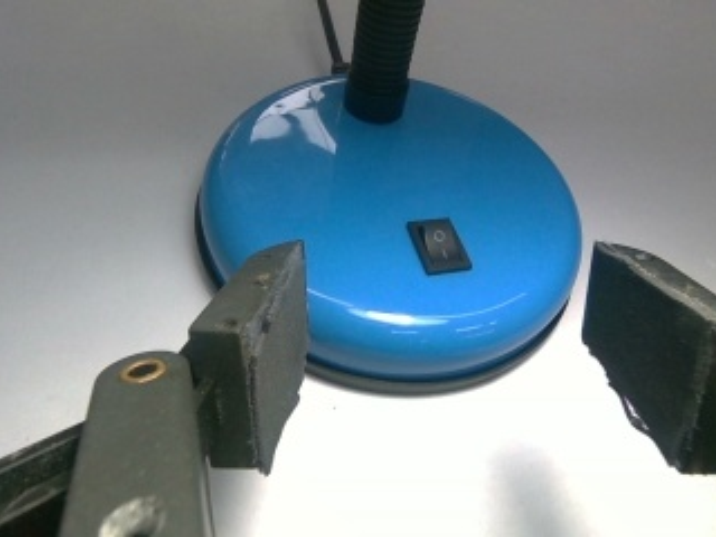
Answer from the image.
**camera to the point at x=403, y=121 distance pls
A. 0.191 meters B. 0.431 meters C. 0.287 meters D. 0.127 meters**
A.

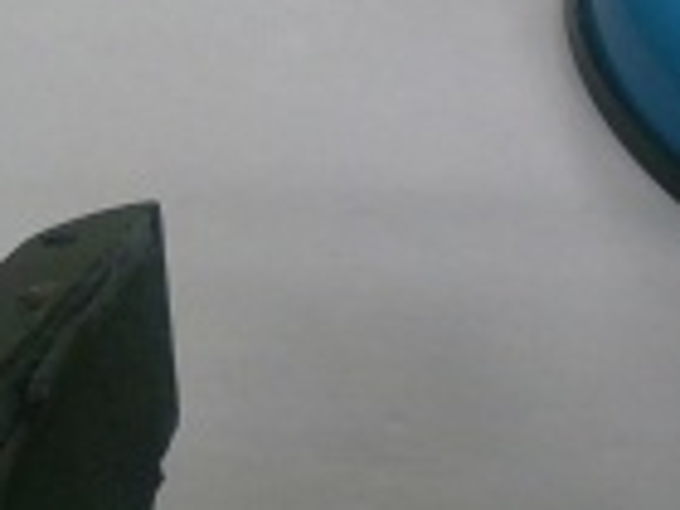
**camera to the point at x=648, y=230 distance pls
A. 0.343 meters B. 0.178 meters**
B.

